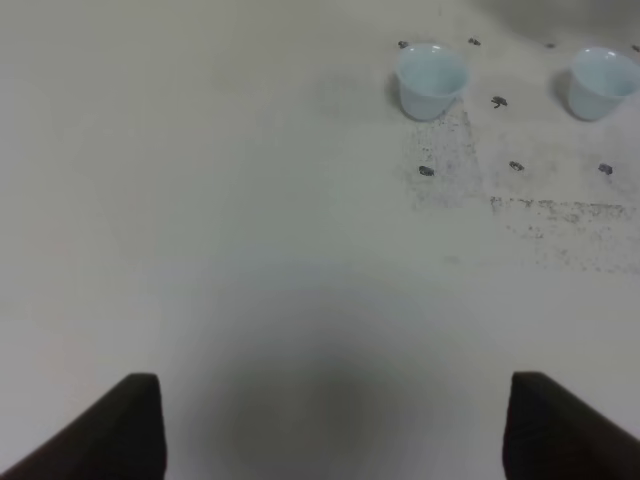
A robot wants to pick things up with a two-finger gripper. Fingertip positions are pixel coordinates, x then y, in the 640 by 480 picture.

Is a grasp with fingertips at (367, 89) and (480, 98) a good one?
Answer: Yes

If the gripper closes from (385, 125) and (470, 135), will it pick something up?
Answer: No

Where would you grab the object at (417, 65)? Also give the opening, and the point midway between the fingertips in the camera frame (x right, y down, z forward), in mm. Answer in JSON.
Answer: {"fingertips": [[377, 83], [474, 106]], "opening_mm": 78, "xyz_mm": [79, -117, 480]}

